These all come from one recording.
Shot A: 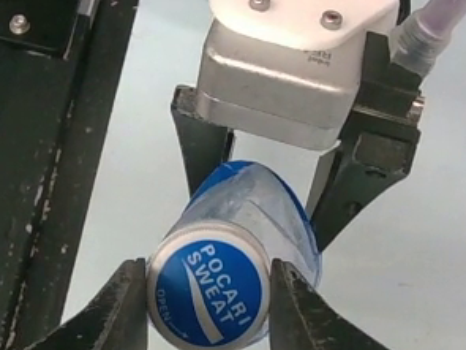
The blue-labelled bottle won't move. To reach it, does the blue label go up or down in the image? Up.
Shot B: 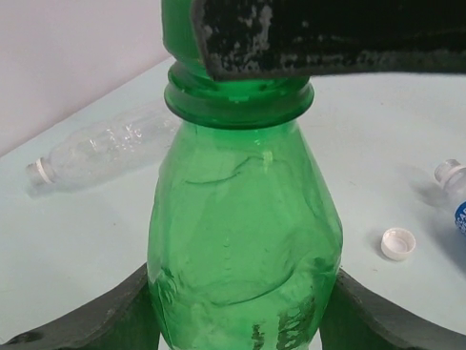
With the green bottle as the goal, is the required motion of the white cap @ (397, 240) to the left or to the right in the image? Left.
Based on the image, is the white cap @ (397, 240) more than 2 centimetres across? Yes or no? Yes.
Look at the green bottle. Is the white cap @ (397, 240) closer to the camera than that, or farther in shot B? Farther.
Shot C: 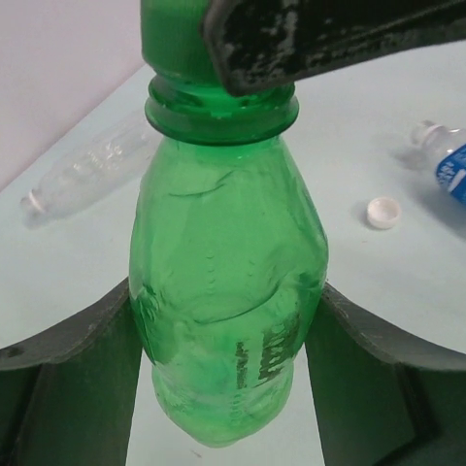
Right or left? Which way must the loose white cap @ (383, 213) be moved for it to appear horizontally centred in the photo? Left.
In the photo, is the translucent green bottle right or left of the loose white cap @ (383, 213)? Left.
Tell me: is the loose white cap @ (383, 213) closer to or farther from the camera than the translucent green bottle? Farther.
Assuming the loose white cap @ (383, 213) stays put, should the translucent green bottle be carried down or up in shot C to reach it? Up.
